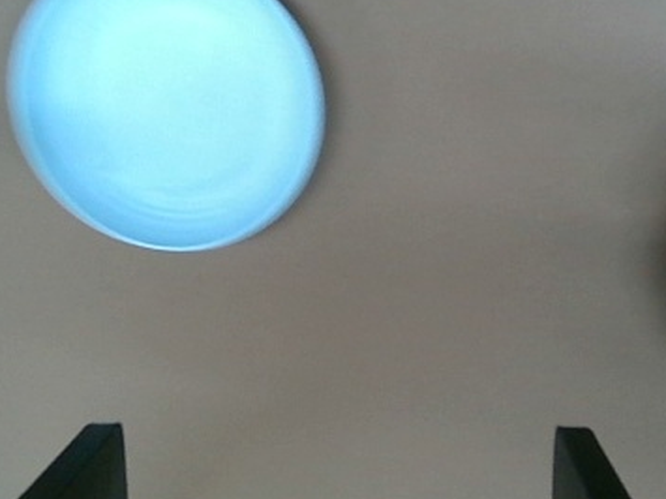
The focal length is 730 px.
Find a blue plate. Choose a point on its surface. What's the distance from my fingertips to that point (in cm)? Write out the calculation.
Where the fingertips would meet: pixel (339, 468), depth ≈ 16.4 cm
Blue plate: pixel (167, 96), depth ≈ 48.4 cm
Forward = object depth - fingertip depth = 48.4 - 16.4 = 32.0 cm
Right of the fingertips ≈ -13.4 cm
Down from the fingertips ≈ -12.7 cm
Distance = √(forward² + right² + down²) = √(32.0² + (-13.4)² + (-12.7)²) = 36.9 cm
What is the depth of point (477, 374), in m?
0.55
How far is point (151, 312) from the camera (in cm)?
53.6
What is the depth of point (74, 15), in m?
0.46
